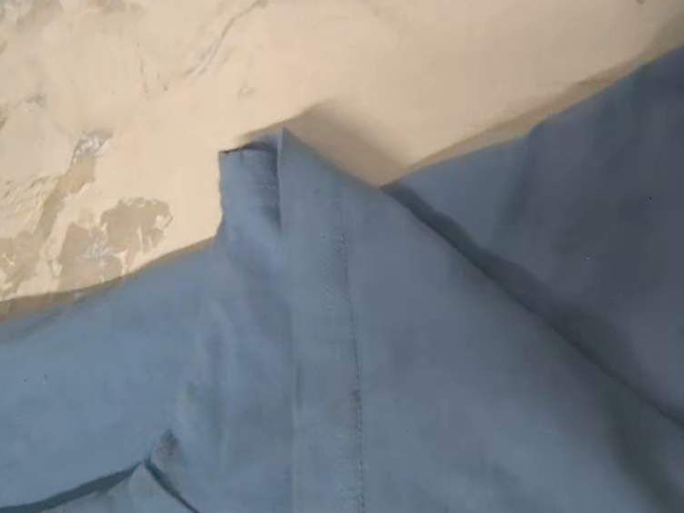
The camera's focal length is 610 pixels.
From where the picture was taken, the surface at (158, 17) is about 29.3 cm away.
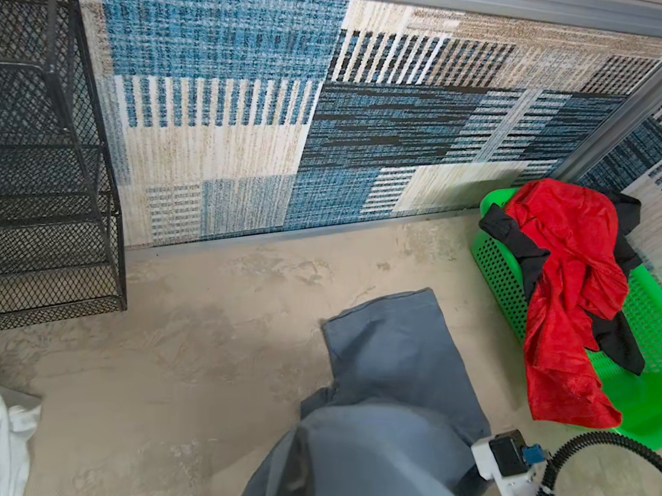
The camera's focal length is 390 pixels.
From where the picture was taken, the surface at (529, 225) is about 66.4 cm away.
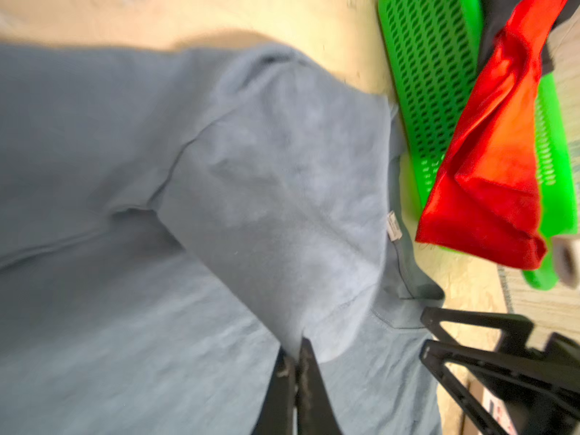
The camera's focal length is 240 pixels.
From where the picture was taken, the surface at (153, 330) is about 13.2 cm away.
